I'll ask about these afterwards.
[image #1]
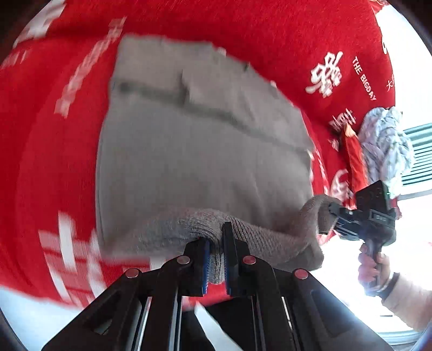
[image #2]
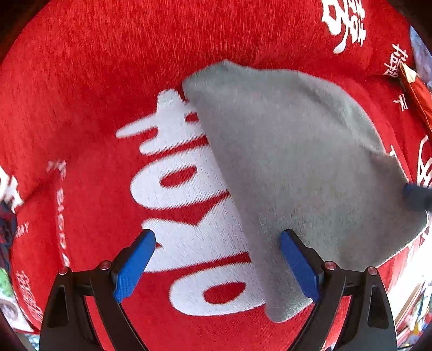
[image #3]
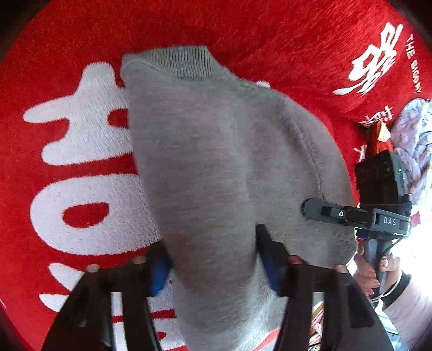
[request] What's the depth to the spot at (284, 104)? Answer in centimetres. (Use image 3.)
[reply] Its depth is about 16.0 centimeters.
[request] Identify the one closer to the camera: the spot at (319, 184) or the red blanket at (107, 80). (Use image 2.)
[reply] The spot at (319, 184) is in front.
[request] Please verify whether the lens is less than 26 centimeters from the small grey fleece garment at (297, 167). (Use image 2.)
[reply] yes
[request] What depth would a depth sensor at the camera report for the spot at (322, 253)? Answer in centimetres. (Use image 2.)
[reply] It's 12.1 centimeters away.
